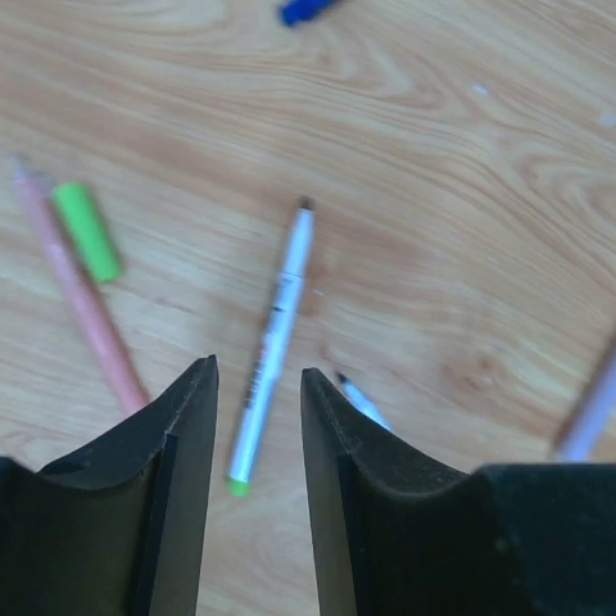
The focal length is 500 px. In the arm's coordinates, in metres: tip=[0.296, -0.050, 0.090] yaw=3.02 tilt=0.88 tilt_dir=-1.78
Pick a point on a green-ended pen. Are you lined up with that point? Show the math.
Green-ended pen: at (272, 340)
Spot straight below the gripper: (241, 353)
Error right in the picture: about 0.013 m
Error up in the picture: about 0.007 m
Picture right, in the arm's axes = (cos(yaw), sin(yaw)) = (cos(3.02), sin(3.02)) = (-0.993, 0.121)
Picture up, in the arm's axes = (-sin(yaw), cos(yaw)) = (-0.121, -0.993)
Move = error right * picture right + error up * picture up = 0.013 * (-0.993, 0.121) + 0.007 * (-0.121, -0.993) = (-0.014, -0.005) m
Goal = tip + move = (0.296, -0.050) + (-0.014, -0.005) = (0.282, -0.055) m
Distance to move = sqrt((-0.014)^2 + (-0.005)^2) = 0.015 m
Lined up (within 0.02 m)? 0.015 < 0.02, so yes
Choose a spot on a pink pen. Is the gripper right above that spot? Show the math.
Pink pen: at (78, 289)
Spot straight below the gripper: (241, 353)
Error right in the picture: about -0.070 m
Error up in the picture: about 0.027 m
Picture right, in the arm's axes = (cos(yaw), sin(yaw)) = (cos(3.02), sin(3.02)) = (-0.993, 0.121)
Picture up, in the arm's axes = (-sin(yaw), cos(yaw)) = (-0.121, -0.993)
Move = error right * picture right + error up * picture up = -0.070 * (-0.993, 0.121) + 0.027 * (-0.121, -0.993) = (0.066, -0.035) m
Goal = tip + move = (0.296, -0.050) + (0.066, -0.035) = (0.362, -0.085) m
Distance to move = sqrt(0.066^2 + (-0.035)^2) = 0.075 m
Lined up (within 0.02 m)? 0.075 >= 0.02, so no
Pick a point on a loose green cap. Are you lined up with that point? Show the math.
Loose green cap: at (87, 231)
Spot straight below the gripper: (241, 353)
Error right in the picture: about -0.066 m
Error up in the picture: about 0.050 m
Picture right, in the arm's axes = (cos(yaw), sin(yaw)) = (cos(3.02), sin(3.02)) = (-0.993, 0.121)
Picture up, in the arm's axes = (-sin(yaw), cos(yaw)) = (-0.121, -0.993)
Move = error right * picture right + error up * picture up = -0.066 * (-0.993, 0.121) + 0.050 * (-0.121, -0.993) = (0.059, -0.058) m
Goal = tip + move = (0.296, -0.050) + (0.059, -0.058) = (0.355, -0.108) m
Distance to move = sqrt(0.059^2 + (-0.058)^2) = 0.083 m
Lined up (within 0.02 m)? 0.083 >= 0.02, so no
